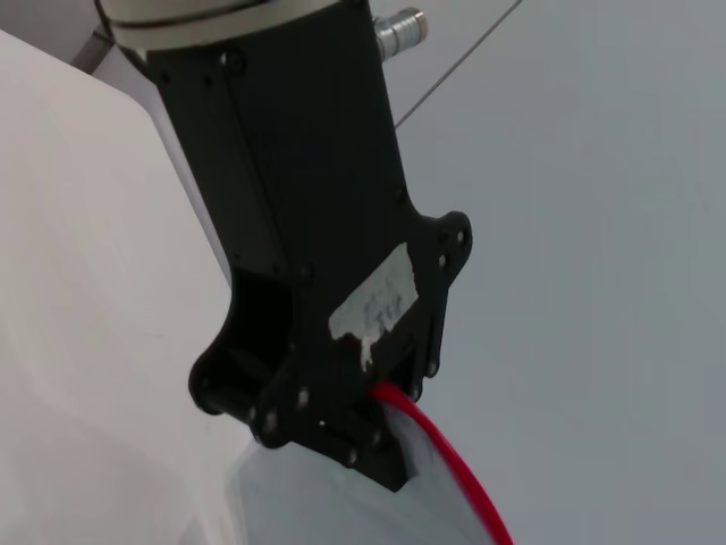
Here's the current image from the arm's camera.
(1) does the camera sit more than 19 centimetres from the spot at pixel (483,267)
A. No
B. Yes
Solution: B
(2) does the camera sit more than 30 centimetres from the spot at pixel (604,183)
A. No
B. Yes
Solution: B
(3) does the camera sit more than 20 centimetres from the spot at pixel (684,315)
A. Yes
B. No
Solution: A
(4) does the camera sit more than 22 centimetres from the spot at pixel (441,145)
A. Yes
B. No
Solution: A
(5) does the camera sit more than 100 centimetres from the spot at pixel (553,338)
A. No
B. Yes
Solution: A
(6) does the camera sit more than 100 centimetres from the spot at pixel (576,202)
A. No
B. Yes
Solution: A
